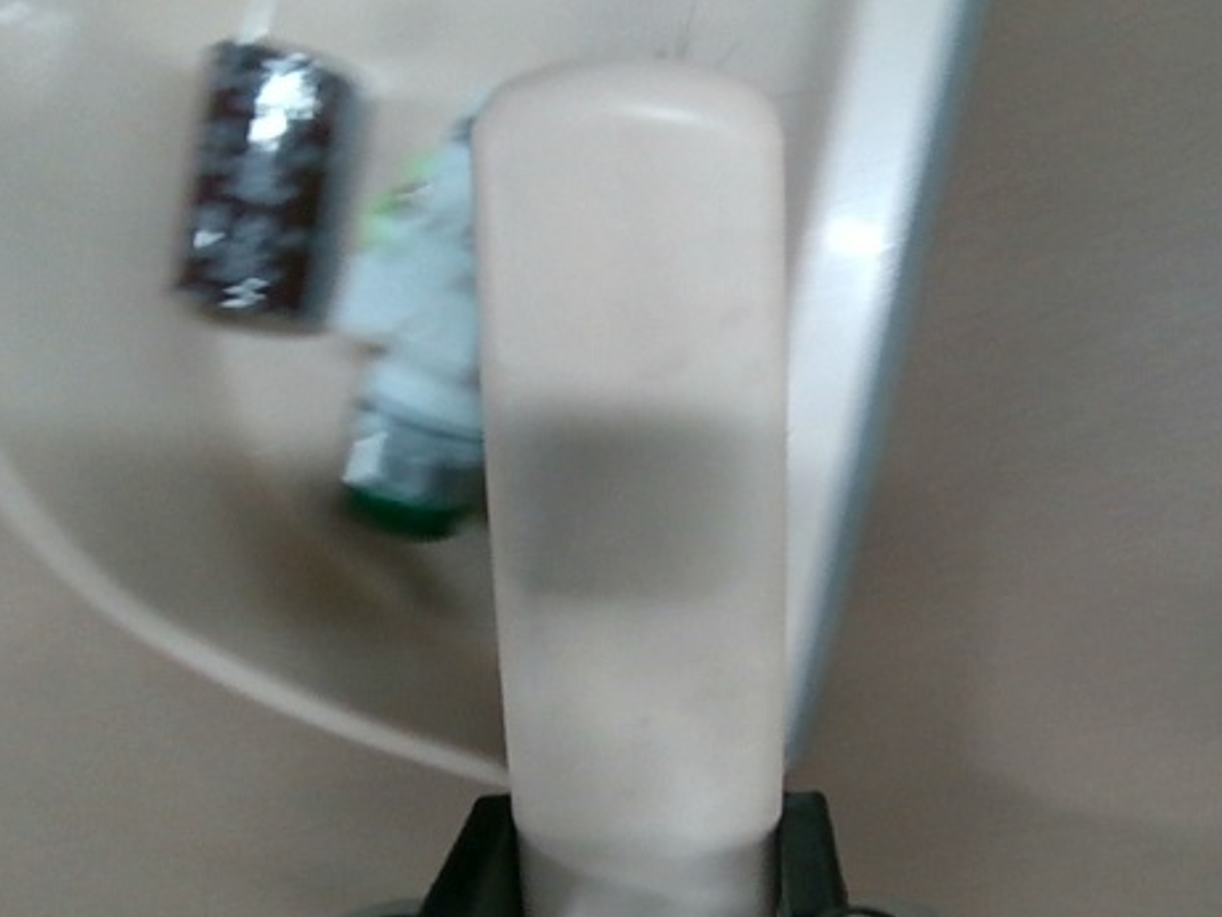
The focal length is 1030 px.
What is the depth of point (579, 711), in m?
0.130
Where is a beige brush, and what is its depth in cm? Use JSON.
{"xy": [632, 496], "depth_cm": 12.3}
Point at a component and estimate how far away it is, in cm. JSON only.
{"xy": [409, 380], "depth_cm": 22.0}
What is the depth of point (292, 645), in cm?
19.8
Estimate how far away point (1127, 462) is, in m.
0.188
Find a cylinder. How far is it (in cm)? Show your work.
Location: (271, 186)
Endpoints: (195, 176), (350, 198)
Size in the image = sqrt((350 - 195)**2 + (198 - 176)**2) = 157 px
Actual size ~ 3.3 cm
Distance from the camera = focal length * actual size / size in the image = 1030 * 3.3 / 157 = 21.6 cm
